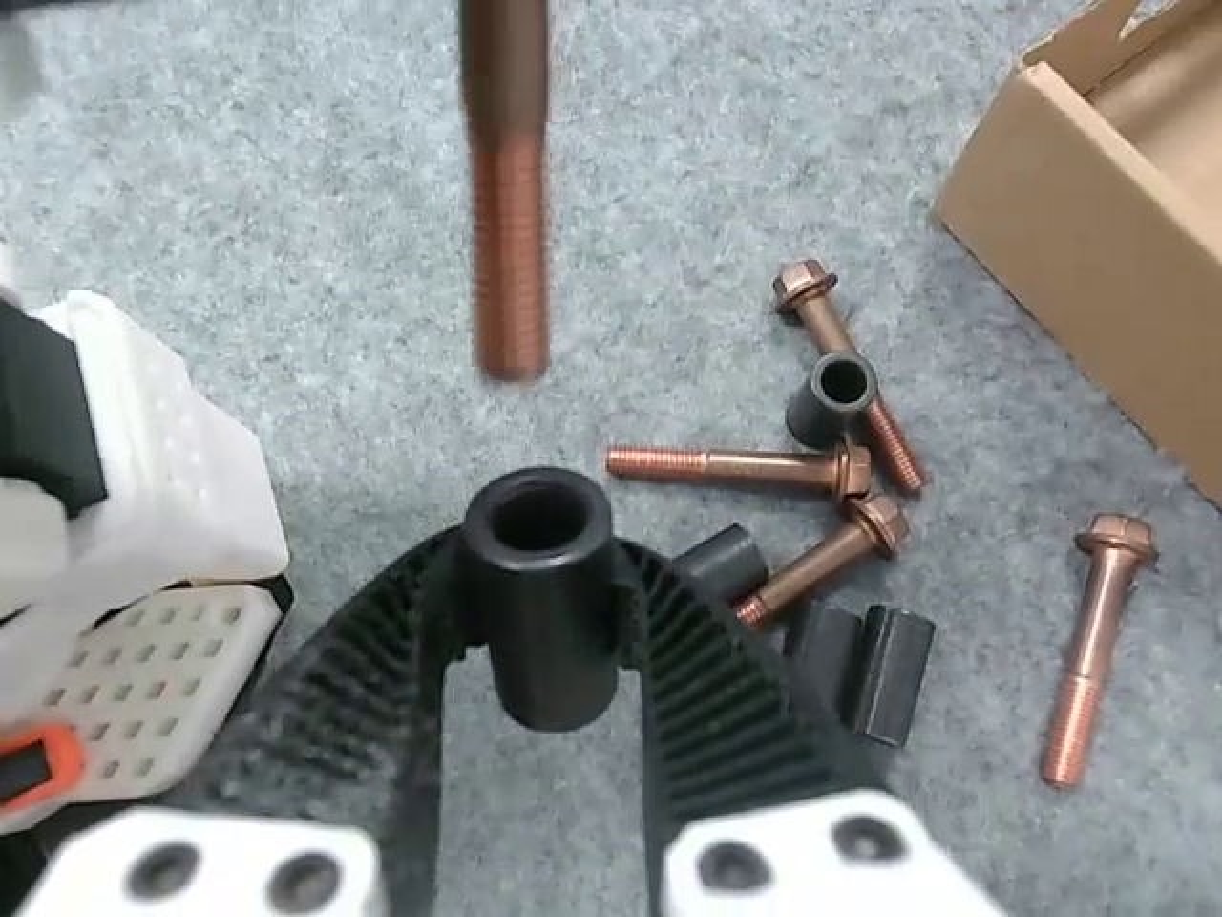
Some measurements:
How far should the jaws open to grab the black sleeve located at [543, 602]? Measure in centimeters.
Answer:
Close to 2.2 centimeters.
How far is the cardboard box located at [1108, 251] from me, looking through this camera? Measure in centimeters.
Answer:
Depth: 22.0 centimeters.
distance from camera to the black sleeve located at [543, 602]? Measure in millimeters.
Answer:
The black sleeve located at [543, 602] sits about 118 millimeters away.
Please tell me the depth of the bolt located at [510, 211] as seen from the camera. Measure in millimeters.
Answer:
The camera is 107 millimeters from the bolt located at [510, 211].
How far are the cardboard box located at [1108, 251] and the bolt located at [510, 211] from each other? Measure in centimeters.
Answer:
approx 18.1 centimeters
